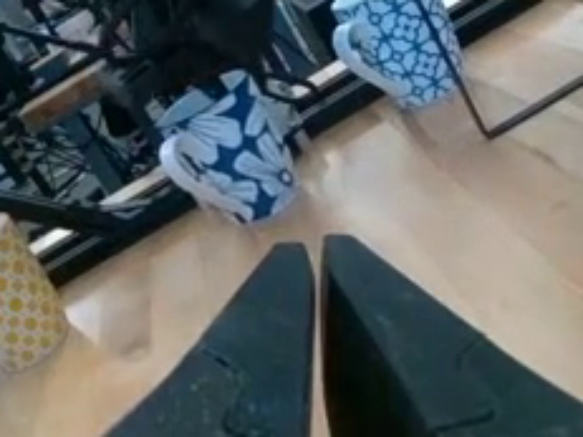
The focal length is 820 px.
Which would the camera see as farther away: the point at 407,132 or the point at 87,160? point at 87,160
What is the distance between the camera and the point at 397,66? (Unit: inches) Number only. 26.4
Is the point at 367,112 at less than 19 inches from the camera? No.
How much distance lies between the point at 397,66 and the point at 407,132, point to point? (Unit: inches) Number only. 2.1
Say the depth of the point at 296,165. (Unit: inches) Number only. 29.1
Find the depth of the point at 511,387. (Unit: inches) Number only. 2.7
Need depth of the point at 347,23 from the camera. (Unit: inches) Number only. 25.7
